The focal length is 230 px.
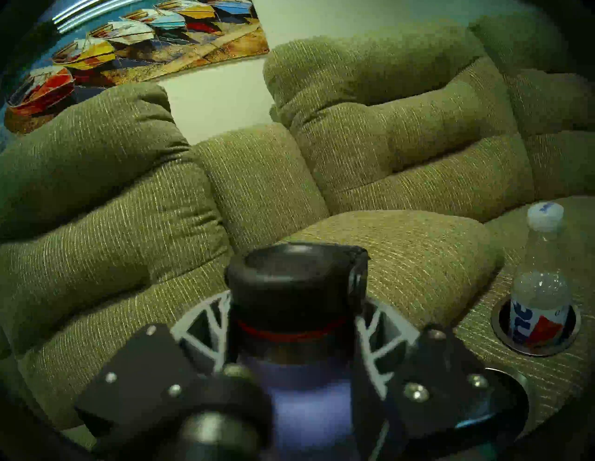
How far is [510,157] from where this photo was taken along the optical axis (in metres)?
0.527

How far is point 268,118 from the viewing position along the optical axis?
91.2 centimetres

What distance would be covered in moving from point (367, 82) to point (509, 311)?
2.006ft

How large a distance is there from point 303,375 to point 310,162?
24.16 inches

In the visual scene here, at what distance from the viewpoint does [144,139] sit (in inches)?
16.29

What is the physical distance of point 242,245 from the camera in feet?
1.833

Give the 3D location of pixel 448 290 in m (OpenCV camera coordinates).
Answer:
(0.163, 0.063, 0.227)

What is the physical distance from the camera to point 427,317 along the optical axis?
211mm

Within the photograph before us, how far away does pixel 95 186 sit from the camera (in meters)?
0.388

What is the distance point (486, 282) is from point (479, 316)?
52mm

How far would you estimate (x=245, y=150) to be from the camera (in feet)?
1.974

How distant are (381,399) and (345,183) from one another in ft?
1.861

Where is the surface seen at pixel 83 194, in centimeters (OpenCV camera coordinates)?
(-42.7, -7.5, 38.0)

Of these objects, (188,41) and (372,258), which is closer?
(372,258)

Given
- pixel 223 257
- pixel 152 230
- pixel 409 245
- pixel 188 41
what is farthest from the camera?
pixel 188 41

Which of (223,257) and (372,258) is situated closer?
(372,258)

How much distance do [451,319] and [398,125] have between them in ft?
1.668

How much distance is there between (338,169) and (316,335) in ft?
1.795

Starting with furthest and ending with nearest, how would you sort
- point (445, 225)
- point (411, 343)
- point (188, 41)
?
point (188, 41)
point (445, 225)
point (411, 343)

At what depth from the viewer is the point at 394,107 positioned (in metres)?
0.573

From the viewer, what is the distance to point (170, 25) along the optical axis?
0.691m

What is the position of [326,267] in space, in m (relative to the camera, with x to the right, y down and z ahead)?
(0.013, 0.015, 0.093)

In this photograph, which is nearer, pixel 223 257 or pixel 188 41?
pixel 223 257
